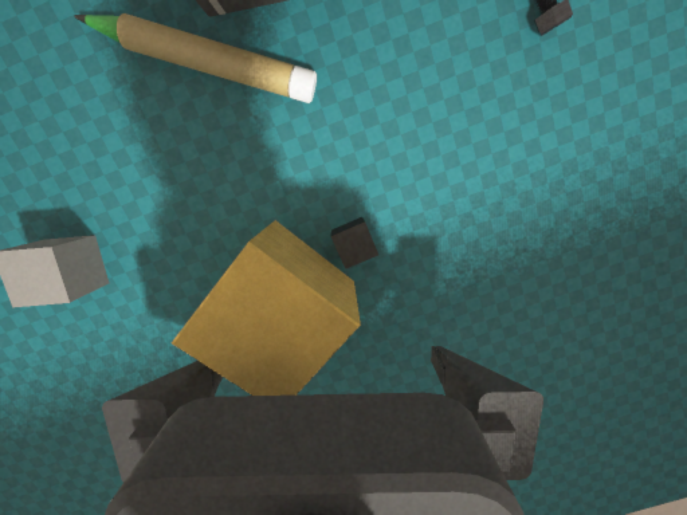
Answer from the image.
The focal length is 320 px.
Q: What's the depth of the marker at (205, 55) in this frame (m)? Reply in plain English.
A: The depth is 0.137 metres.
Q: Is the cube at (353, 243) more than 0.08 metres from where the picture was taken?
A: Yep.
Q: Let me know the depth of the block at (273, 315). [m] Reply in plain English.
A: 0.126 metres or so.
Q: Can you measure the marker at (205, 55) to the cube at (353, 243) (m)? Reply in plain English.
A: 0.104 metres or so.
